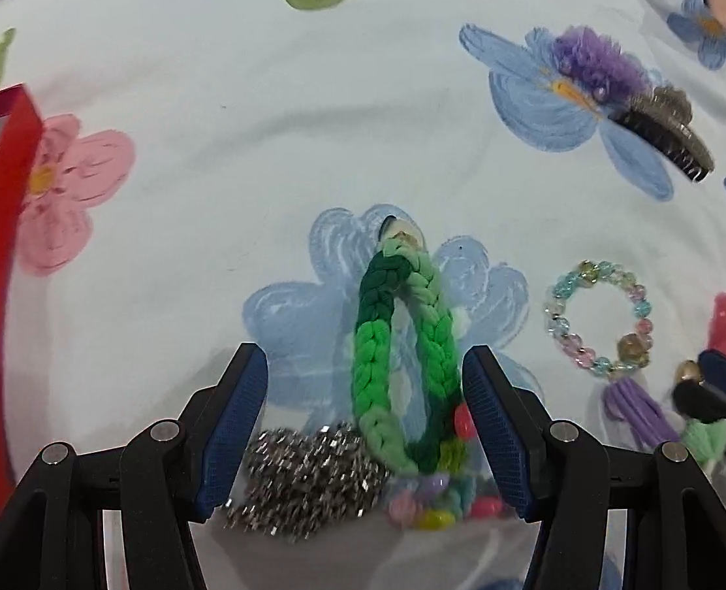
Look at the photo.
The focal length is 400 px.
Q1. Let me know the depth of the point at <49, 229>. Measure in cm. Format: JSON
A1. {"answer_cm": 12.2}

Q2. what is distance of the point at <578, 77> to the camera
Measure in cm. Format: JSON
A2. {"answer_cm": 23.0}

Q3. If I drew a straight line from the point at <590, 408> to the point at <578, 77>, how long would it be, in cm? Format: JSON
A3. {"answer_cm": 22.9}

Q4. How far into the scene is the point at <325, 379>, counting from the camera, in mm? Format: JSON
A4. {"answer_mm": 130}

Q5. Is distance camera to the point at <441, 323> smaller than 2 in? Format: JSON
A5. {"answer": false}

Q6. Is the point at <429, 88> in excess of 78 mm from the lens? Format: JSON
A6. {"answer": true}

